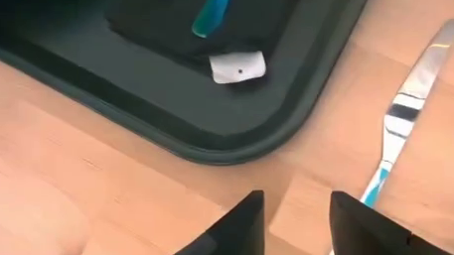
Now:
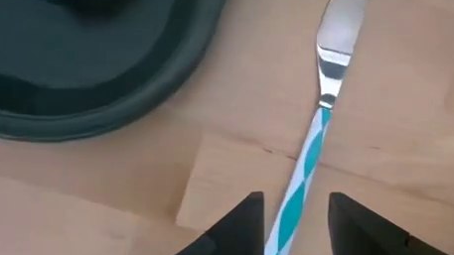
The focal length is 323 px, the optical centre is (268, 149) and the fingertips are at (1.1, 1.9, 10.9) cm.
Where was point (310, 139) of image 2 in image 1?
[370, 188]
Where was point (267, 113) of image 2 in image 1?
[341, 166]
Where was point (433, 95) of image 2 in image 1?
out of view
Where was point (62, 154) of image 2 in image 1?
[208, 173]
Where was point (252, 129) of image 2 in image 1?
[330, 175]
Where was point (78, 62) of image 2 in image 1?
[228, 118]
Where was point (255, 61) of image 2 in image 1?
[338, 131]
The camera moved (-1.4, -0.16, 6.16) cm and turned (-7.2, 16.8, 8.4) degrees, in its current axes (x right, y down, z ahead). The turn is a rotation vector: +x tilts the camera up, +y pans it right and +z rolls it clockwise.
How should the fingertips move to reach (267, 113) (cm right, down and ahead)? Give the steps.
In image 1: (341, 166)
Lens distortion: small
With the camera's turn undone = (341, 166) rotated by (7.2, -16.8, -8.4) degrees = (244, 122)
Disparity in x = 244 − 267 = -23 px
Pixels from centre = 244 − 268 = -24 px
Depth = (focal length × move right − pixels from centre × move ahead) ÷ disparity = (323 × (-1.4) − (-24) × 6.16) ÷ (-23) = (-452.2 − (-147.84)) ÷ (-23) = -304.36 ÷ (-23) = 13.2 cm
Right of the camera = (x − centre x) × depth ÷ focal length = (267 − 268) × 13.2 ÷ 323 = 0.0 cm
Down from the camera = (y − centre y) × depth ÷ focal length = (113 − 149) × 13.2 ÷ 323 = -1.5 cm
From the fingertips = (right, down, depth) − fingertips = (0.0, -1.5, 13.2) − (1.1, 1.9, 10.9) = (-1.1, -3.4, 2.3) cm
Would the fingertips close on that exact spot? no
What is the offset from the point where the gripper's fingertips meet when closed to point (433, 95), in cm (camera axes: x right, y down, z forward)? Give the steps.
In image 1: out of view, so can't triangulate
Depth by eye ≈ 14.9 cm
Right of the camera = (x − centre x) × depth ÷ focal length = (433 − 268) × 14.9 ÷ 323 = 7.6 cm
Down from the camera = (y − centre y) × depth ÷ focal length = (95 − 149) × 14.9 ÷ 323 = -2.5 cm
From the fingertips = (right, down, depth) − fingertips = (7.6, -2.5, 14.9) − (1.1, 1.9, 10.9) = (6.5, -4.4, 4.0) cm
Would the fingertips close on that exact spot? no
